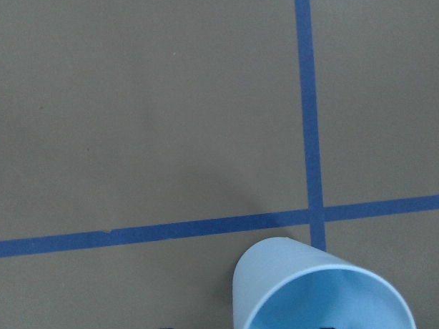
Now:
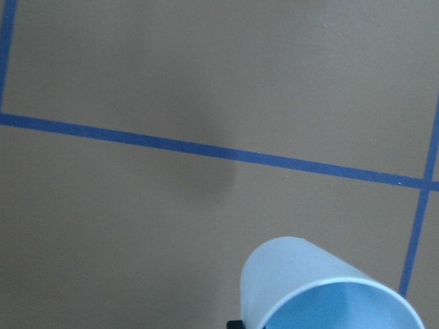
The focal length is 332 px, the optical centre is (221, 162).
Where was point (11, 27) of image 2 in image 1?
[317, 100]
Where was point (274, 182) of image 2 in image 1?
out of view
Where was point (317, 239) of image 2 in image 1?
out of view
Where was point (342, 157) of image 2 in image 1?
out of view
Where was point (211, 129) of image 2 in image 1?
out of view
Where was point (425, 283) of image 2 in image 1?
out of view
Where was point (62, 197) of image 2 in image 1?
[408, 289]
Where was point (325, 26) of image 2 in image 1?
out of view
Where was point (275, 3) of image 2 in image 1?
out of view
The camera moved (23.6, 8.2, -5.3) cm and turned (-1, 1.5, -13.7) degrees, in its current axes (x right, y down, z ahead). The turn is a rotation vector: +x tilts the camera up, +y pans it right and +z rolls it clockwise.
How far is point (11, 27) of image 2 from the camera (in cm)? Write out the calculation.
Match in image 1: (317, 100)
Lens distortion: small
Without the rotation = (317, 100) rotated by (1, -1.5, 13.7) degrees = (321, 118)
Shift in x = 321 - 11 = 310 px
Pixels from centre = 321 - 221 = 100 px
Depth = (focal length * move right - pixels from centre * move ahead) / shift = (332 * 23.6 - 100 * (-5.3)) / 310 = (7835.2 - (-530)) / 310 = 8365.2 / 310 = 27.0 cm
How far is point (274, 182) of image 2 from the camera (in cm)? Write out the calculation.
Match in image 1: out of view, so can't triangulate
Depth by eye ≈ 30.8 cm
